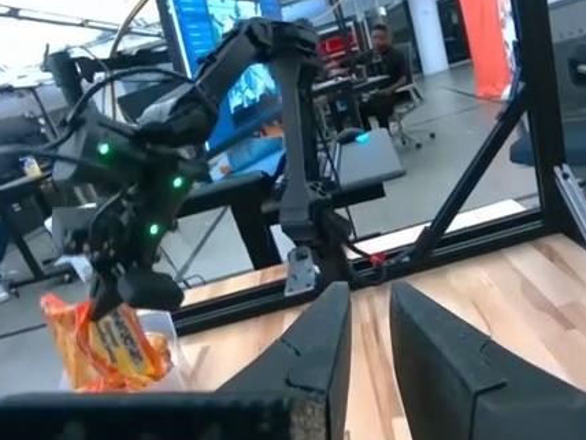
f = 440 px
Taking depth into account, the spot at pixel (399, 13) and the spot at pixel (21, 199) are 4.22m apart.
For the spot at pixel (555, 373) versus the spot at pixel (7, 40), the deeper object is the spot at pixel (7, 40).
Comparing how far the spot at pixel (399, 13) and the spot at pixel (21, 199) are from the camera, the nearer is the spot at pixel (21, 199).
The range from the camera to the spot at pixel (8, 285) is 4.31m.
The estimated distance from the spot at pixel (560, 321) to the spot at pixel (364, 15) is 4.92m.
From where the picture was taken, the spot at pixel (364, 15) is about 4.78m away.
